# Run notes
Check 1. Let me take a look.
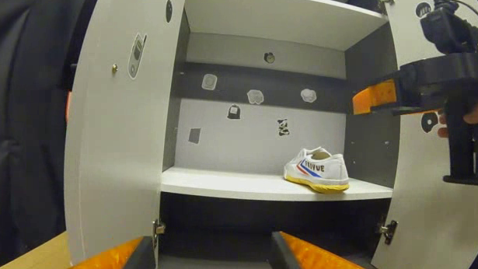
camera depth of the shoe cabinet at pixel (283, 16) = 56.5 centimeters.
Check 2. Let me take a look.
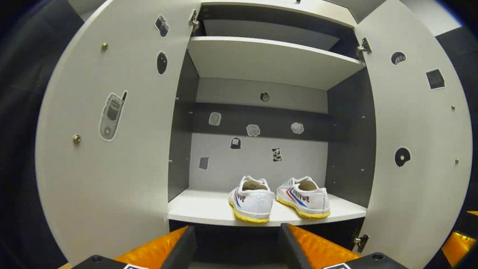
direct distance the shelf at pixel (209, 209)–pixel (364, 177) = 41.0 centimeters.
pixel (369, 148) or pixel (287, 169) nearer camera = Pixel (369, 148).
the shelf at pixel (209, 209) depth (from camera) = 37.4 centimeters.
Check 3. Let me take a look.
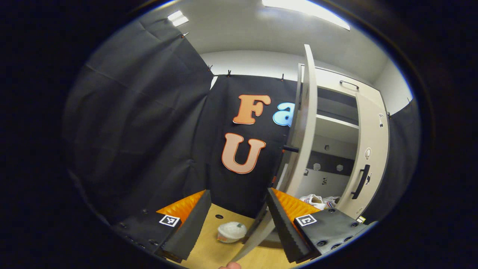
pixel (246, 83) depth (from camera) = 106.1 centimeters.
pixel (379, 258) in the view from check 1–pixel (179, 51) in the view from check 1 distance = 72.7 centimeters.
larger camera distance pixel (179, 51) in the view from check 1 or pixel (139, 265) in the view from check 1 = Pixel (179, 51) in the view from check 1.
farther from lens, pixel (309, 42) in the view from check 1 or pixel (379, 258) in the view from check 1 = Pixel (309, 42) in the view from check 1.
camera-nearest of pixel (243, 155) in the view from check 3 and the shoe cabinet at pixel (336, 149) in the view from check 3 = The shoe cabinet at pixel (336, 149) in the view from check 3.
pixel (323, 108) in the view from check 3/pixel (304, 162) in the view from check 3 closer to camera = Pixel (304, 162) in the view from check 3.
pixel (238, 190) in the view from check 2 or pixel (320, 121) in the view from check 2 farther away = Pixel (320, 121) in the view from check 2.
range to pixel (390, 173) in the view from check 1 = 47.7 centimeters.
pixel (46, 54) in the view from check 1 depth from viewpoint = 74.8 centimeters.
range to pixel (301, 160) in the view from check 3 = 16.8 centimeters.
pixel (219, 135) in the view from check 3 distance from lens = 97.6 centimeters.
